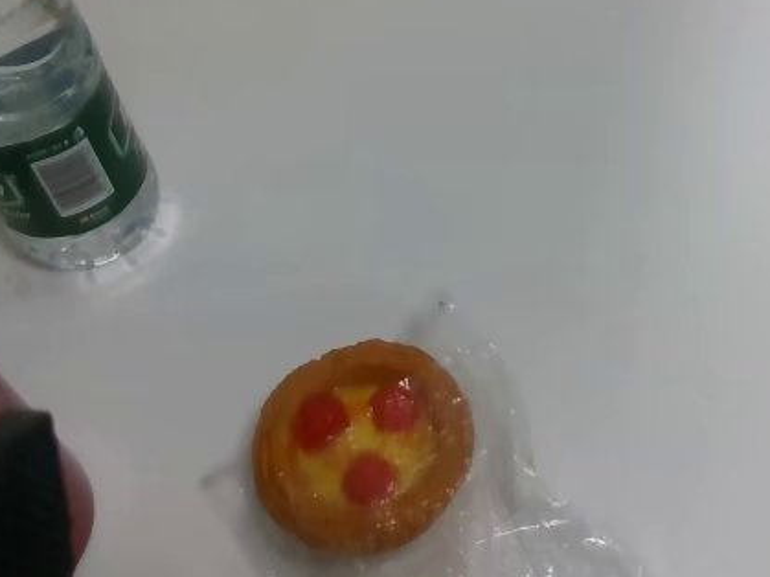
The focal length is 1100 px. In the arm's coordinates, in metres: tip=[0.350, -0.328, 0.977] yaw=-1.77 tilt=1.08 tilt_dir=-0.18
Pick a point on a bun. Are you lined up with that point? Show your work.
Bun: pixel (361, 449)
Going straight down, the gripper lands: below the image
Error right in the image ≈ -0.060 m
Error up in the image ≈ 0.126 m
Image right, in the arm's axes = (cos(yaw), sin(yaw)) = (cos(-1.77), sin(-1.77)) = (-0.198, -0.980)
Image up, in the arm's axes = (-sin(yaw), cos(yaw)) = (0.980, -0.198)
Move = error right × image right + error up × image up = -0.060 × (-0.198, -0.980) + 0.126 × (0.980, -0.198) = (0.135, 0.034) m
Target = tip + move = (0.350, -0.328) + (0.135, 0.034) = (0.485, -0.294) m
Length of the move = √(0.135² + 0.034²) = 0.139 m
Lined up (within 0.02 m)? 0.139 ≥ 0.02, so no
